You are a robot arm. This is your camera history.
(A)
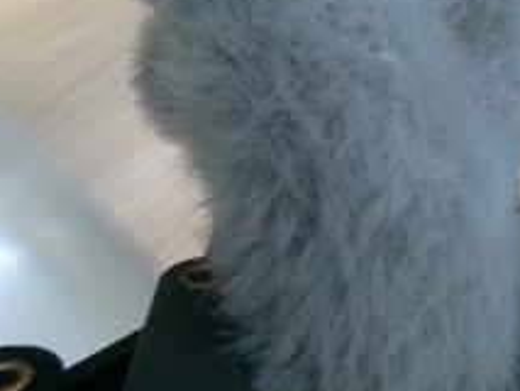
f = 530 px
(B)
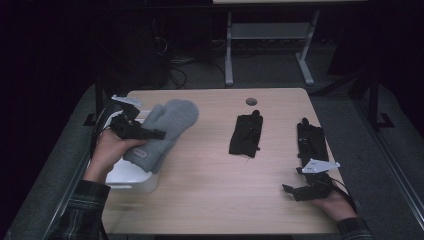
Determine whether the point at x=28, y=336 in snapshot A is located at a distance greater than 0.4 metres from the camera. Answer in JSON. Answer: {"answer": false}
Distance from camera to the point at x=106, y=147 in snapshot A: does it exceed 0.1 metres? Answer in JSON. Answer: {"answer": true}
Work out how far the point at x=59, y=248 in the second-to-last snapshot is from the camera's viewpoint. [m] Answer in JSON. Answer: {"answer_m": 0.260}
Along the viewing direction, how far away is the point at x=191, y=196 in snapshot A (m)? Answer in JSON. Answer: {"answer_m": 0.284}
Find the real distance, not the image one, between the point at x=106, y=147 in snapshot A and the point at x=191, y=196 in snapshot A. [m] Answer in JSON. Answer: {"answer_m": 0.051}
